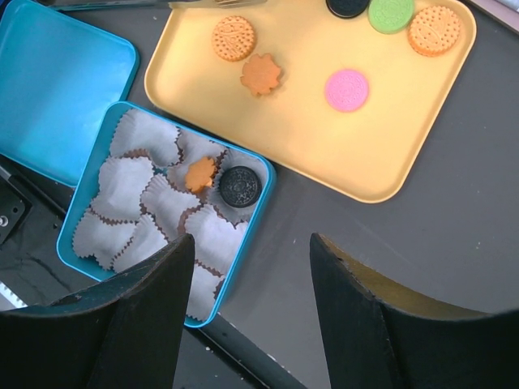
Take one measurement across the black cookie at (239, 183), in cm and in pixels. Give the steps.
Physical span ≈ 4.4 cm
Opposite edges: (239, 166), (239, 207)
Span in pixels = 207 − 166 = 41 px
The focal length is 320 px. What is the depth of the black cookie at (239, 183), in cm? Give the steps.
Distance = focal length × physical span ÷ span in pixels = 320 × 4.4 ÷ 41 = 34.3 cm
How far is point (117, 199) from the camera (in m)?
0.356
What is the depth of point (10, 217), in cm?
38.2
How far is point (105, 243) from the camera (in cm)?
35.1
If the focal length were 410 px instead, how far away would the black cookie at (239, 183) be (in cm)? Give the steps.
Distance = focal length × physical span ÷ span in pixels = 410 × 4.4 ÷ 41 = 44.0 cm
